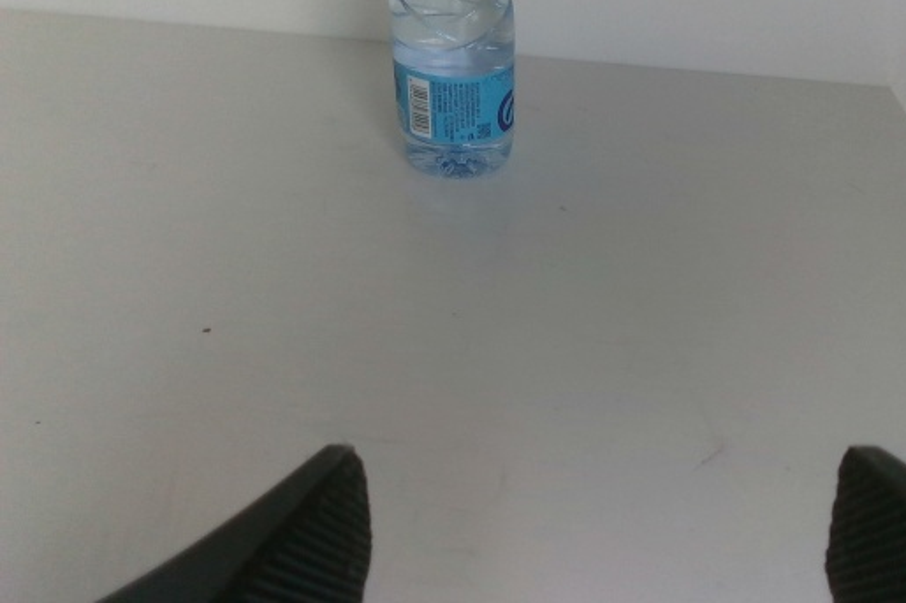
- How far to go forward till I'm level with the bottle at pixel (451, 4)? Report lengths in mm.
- 329 mm
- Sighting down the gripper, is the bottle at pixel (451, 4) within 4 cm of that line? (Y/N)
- N
